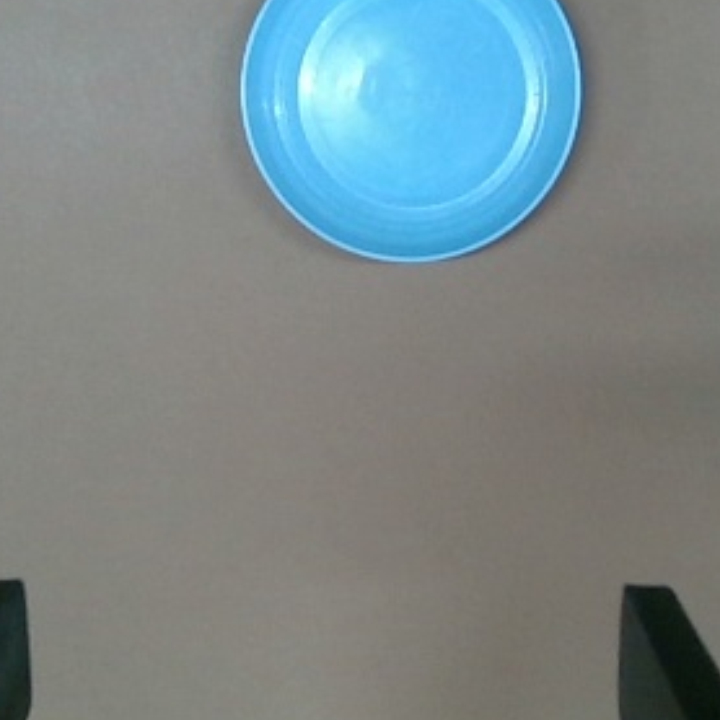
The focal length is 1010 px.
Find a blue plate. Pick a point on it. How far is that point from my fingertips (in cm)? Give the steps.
Where the fingertips would meet: pixel (323, 641), depth ≈ 16.4 cm
Blue plate: pixel (410, 89), depth ≈ 60.9 cm
Ahead = object depth − fingertip depth = 60.9 − 16.4 = 44.5 cm
Right of the fingertips ≈ 2.5 cm
Down from the fingertips ≈ -16.7 cm
Total distance = √(ahead² + right² + down²) = √(44.5² + 2.5² + (-16.7)²) = 47.6 cm
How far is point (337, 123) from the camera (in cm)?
61.3
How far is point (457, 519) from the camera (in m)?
0.646
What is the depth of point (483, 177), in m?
0.613
